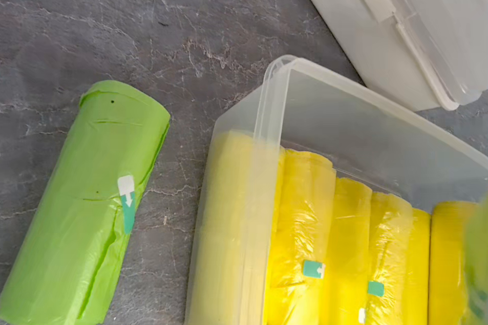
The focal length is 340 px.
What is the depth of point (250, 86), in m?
0.29
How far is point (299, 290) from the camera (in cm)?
23.2
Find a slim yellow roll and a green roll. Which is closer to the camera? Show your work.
Slim yellow roll: pixel (451, 214), depth ≈ 32.1 cm
Green roll: pixel (58, 291), depth ≈ 16.1 cm
Compare the depths: 16.1 < 32.1
Closer to the camera: green roll
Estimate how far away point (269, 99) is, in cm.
18.5
